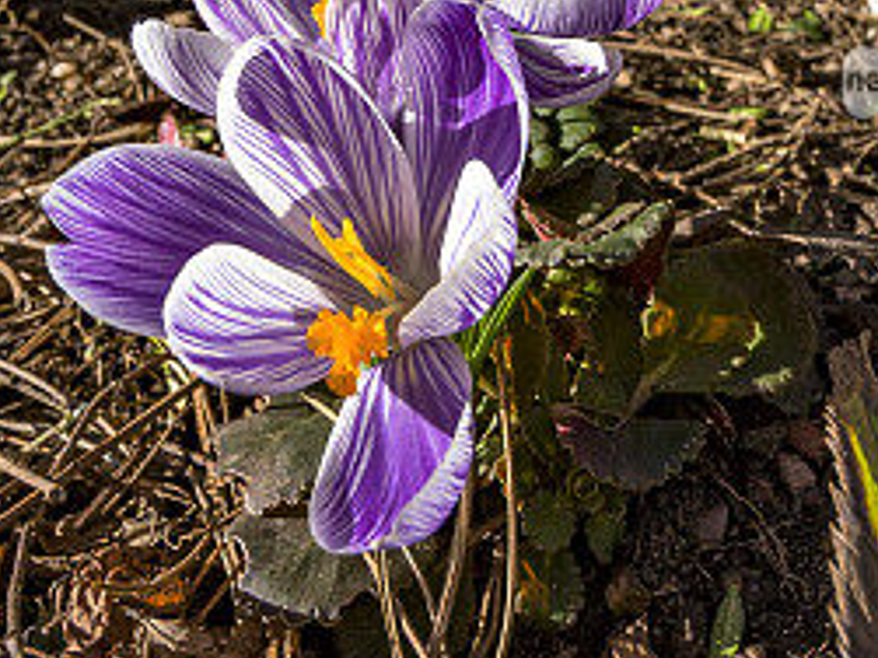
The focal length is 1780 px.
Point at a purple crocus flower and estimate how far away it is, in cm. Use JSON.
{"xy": [327, 253], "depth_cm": 22.3}
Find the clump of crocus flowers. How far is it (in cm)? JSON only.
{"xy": [369, 61], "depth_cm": 22.0}
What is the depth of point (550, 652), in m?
0.245
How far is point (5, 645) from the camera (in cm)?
24.7
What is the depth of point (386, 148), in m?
0.219
